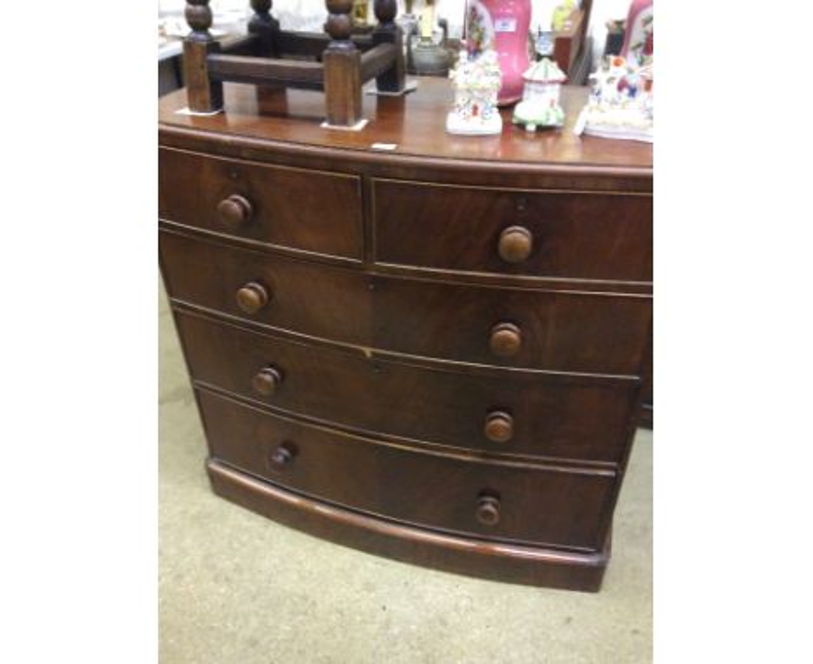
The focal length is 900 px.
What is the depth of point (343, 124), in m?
1.818
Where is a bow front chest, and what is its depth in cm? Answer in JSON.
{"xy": [414, 324], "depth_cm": 189.3}
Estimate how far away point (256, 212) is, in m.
1.864
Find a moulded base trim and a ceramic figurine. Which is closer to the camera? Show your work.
Moulded base trim: pixel (412, 539), depth ≈ 229.5 cm
Ceramic figurine: pixel (621, 103), depth ≈ 175.6 cm
Comparison: 175.6 < 229.5
Closer to the camera: ceramic figurine
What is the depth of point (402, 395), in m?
2.017
